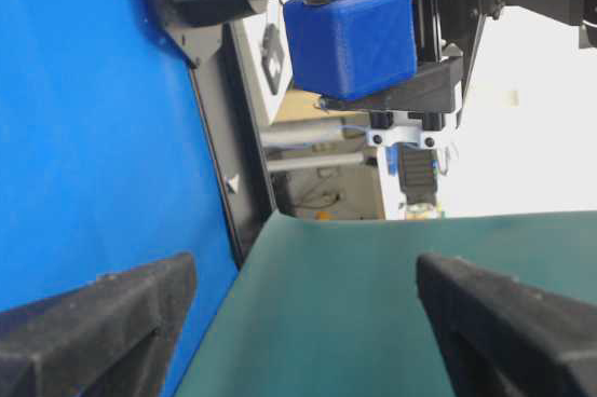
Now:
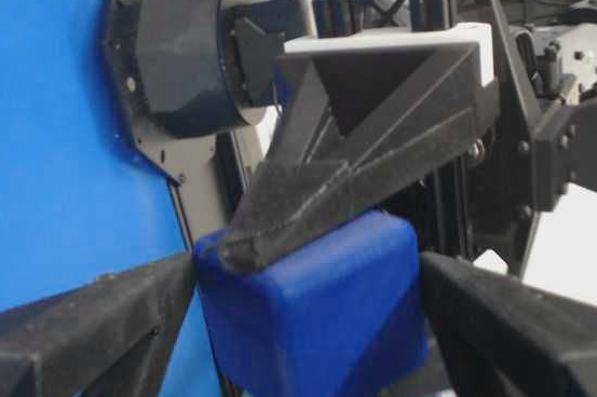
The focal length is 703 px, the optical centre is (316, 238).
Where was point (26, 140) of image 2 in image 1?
[85, 14]
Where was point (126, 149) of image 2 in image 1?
[154, 32]
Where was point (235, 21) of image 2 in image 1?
out of view
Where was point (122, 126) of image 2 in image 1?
[151, 12]
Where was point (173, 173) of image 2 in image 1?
[191, 56]
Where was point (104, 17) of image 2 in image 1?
out of view
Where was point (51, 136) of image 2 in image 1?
[101, 13]
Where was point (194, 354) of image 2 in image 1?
[210, 215]
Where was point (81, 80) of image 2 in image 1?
out of view
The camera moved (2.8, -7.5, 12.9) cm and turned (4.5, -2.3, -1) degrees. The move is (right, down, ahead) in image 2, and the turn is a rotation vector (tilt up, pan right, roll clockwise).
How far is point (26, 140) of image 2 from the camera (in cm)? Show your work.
Same point in image 1: (85, 14)
Lens distortion: small
Corrected for the turn = (85, 14) rotated by (-4.5, 2.3, 1) degrees = (124, 72)
Shift in x = 124 − 26 = 98 px
Pixels from centre = 124 − 316 = -192 px
Depth = (focal length × move right − pixels from centre × move ahead) / shift = (703 × 2.8 − (-192) × 12.9) / 98 = (1968.4 − (-2476.8)) / 98 = 4445.2 / 98 = 45.4 cm
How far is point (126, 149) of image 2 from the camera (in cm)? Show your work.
Same point in image 1: (154, 32)
Lens distortion: small
Corrected for the turn = (154, 32) rotated by (-4.5, 2.3, 1) degrees = (189, 90)
Shift in x = 189 − 126 = 63 px
Pixels from centre = 189 − 316 = -127 px
Depth = (focal length × move right − pixels from centre × move ahead) / shift = (703 × 2.8 − (-127) × 12.9) / 63 = (1968.4 − (-1638.3)) / 63 = 3606.7 / 63 = 57.2 cm
